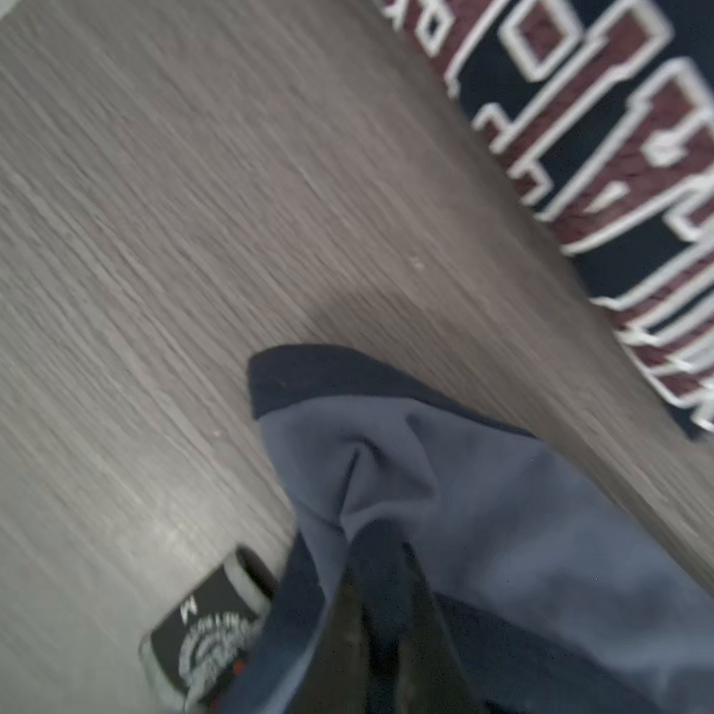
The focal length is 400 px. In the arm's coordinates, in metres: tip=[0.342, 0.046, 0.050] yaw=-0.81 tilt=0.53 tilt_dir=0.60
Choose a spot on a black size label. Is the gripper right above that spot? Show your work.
Black size label: at (212, 637)
Going straight down, the gripper lands at: (359, 515)
Error right in the picture ≈ -0.047 m
Error up in the picture ≈ -0.035 m
Picture right, in the arm's axes = (cos(yaw), sin(yaw)) = (cos(-0.81), sin(-0.81)) = (0.689, -0.724)
Picture up, in the arm's axes = (-sin(yaw), cos(yaw)) = (0.724, 0.689)
Move = error right × picture right + error up × picture up = -0.047 × (0.689, -0.724) + (-0.035) × (0.724, 0.689) = (-0.058, 0.010) m
New position = tip + move = (0.342, 0.046) + (-0.058, 0.010) = (0.284, 0.056) m
Distance to move = √((-0.058)² + 0.010²) = 0.059 m
Lined up (within 0.02 m)? 0.059 ≥ 0.02, so no
